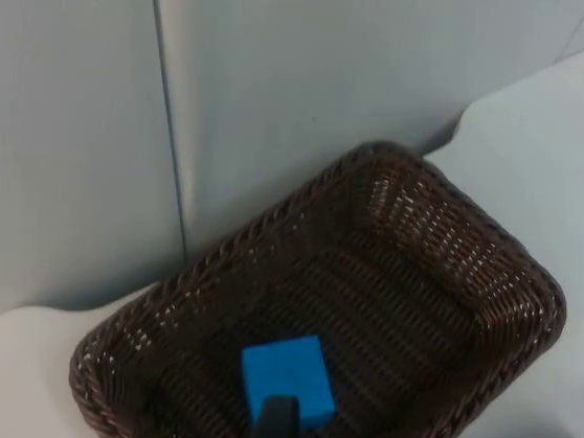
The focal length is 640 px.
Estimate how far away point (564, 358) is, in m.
0.489
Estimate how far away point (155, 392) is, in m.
0.432
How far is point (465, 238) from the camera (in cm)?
46.4
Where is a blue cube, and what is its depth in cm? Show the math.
Position in the image: (279, 368)
Opposite edges: (246, 393), (328, 378)
Apparent span = √((328 − 246)² + (393 − 378)²) = 83 px
True span ≈ 5.1 cm
Distance from the camera = focal length × true span / apparent span = 640 × 5.1 / 83 = 39.3 cm
